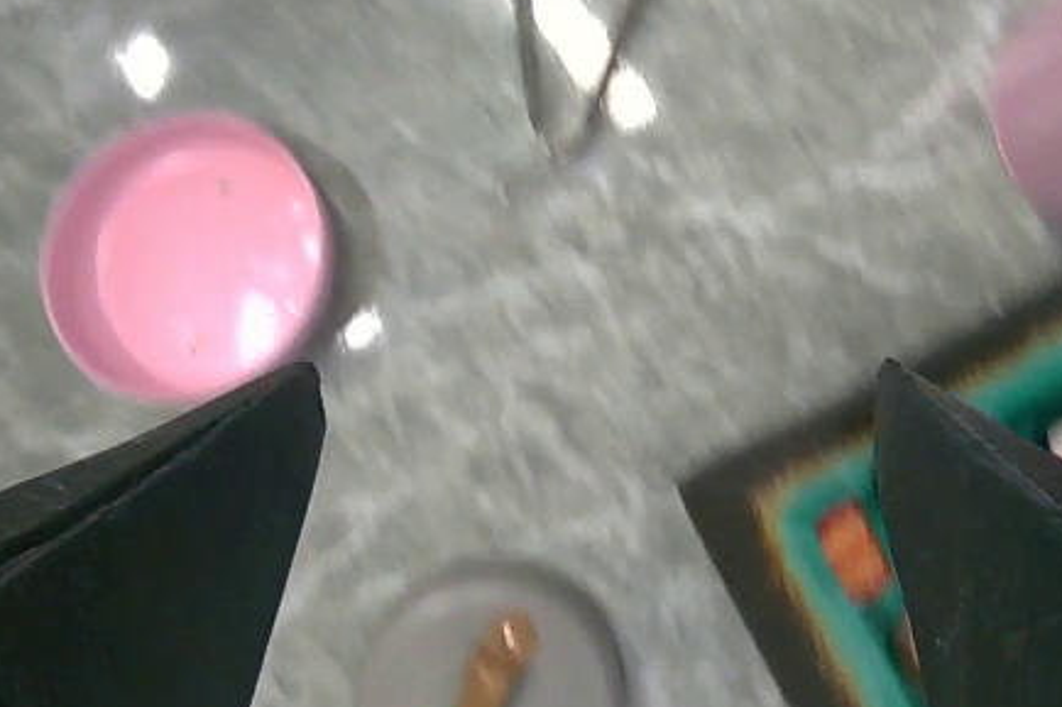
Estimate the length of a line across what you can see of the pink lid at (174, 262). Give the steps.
True size ≈ 11.1 cm
Opposite edges: (51, 324), (314, 192)
Size in pixels = sqrt((314 - 51)^2 + (324 - 192)^2) = 294 px
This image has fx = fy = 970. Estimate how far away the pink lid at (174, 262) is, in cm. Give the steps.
Distance = focal length * true size / size in pixels = 970 * 11.1 / 294 = 36.6 cm
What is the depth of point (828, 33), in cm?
39.1
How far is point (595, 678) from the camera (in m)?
0.38
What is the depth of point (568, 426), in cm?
39.6
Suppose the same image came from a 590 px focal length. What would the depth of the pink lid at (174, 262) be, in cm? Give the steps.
Distance = focal length * true size / size in pixels = 590 * 11.1 / 294 = 22.3 cm
